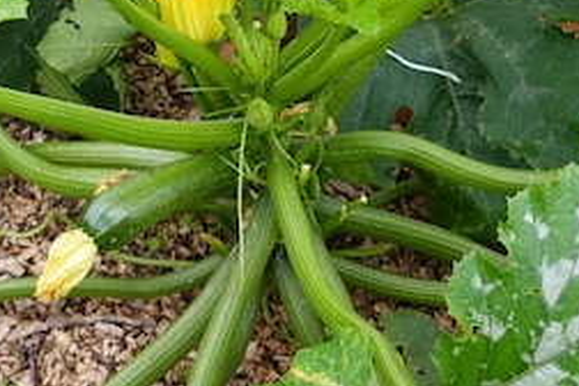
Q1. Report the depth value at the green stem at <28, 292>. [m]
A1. 1.43

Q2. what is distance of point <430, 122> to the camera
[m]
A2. 1.49

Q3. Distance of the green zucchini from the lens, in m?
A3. 1.32

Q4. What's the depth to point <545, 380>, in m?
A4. 1.10

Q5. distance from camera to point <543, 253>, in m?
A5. 1.12

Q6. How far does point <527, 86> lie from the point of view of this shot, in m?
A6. 1.44

